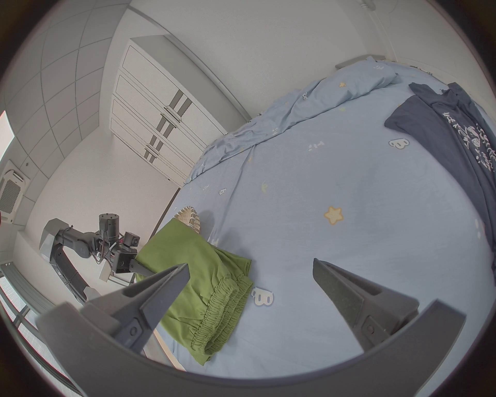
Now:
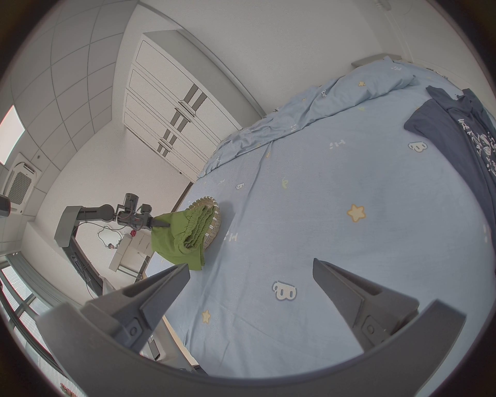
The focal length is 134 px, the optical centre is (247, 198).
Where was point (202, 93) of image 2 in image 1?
[187, 98]
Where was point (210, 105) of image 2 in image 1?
[195, 111]
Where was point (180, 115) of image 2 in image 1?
[166, 121]
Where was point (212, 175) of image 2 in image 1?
[197, 181]
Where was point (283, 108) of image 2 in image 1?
[265, 112]
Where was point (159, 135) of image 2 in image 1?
[145, 141]
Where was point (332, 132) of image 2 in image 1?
[312, 134]
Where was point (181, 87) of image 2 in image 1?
[167, 93]
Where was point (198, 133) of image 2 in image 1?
[184, 139]
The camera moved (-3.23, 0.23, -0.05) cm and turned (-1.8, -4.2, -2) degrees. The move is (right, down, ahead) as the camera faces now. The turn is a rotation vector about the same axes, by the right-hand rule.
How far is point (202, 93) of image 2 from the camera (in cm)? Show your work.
Match in image 1: (187, 98)
Lens distortion: too large to triangulate
Depth ≈ 102.7 cm
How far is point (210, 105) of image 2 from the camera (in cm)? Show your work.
Match in image 1: (195, 111)
Lens distortion: too large to triangulate
Depth ≈ 112.3 cm
